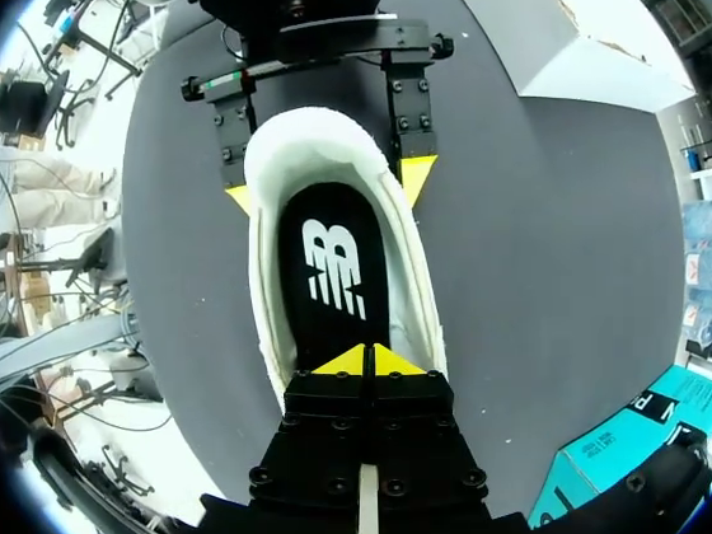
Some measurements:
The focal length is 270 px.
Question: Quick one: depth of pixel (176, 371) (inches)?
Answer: The camera is 8.3 in from pixel (176, 371).

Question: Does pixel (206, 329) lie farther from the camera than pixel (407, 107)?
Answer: Yes

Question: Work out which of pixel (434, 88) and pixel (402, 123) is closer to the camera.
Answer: pixel (402, 123)

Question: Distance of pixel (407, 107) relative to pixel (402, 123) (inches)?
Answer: Straight line: 0.4 in.

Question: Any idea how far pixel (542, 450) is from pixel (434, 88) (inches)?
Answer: approx 14.8 in

